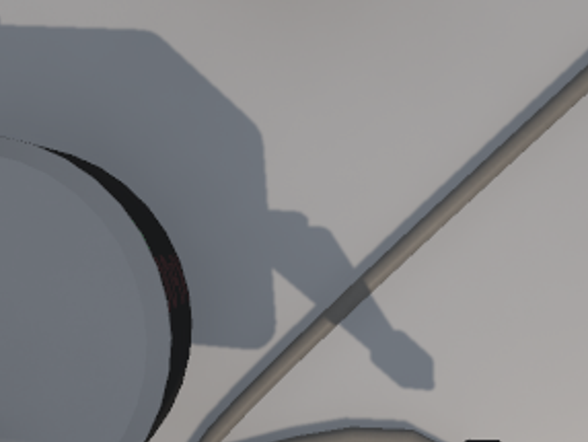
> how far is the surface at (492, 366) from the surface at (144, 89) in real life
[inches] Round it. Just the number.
4
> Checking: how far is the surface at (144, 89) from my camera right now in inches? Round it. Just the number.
8
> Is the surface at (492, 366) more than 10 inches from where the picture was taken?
no
